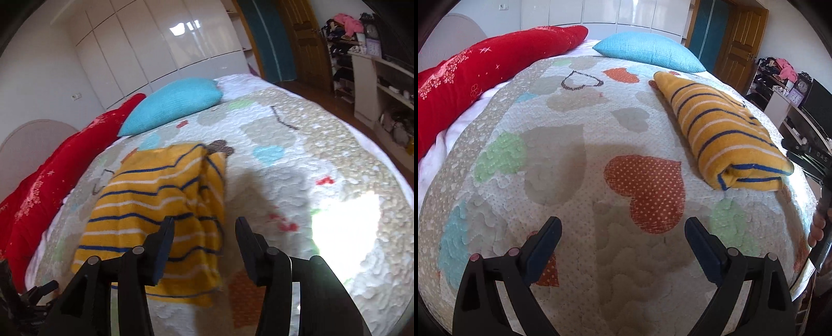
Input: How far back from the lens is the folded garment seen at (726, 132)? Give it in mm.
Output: 135
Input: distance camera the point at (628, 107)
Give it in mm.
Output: 257
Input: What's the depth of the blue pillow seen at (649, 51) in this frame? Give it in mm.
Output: 439
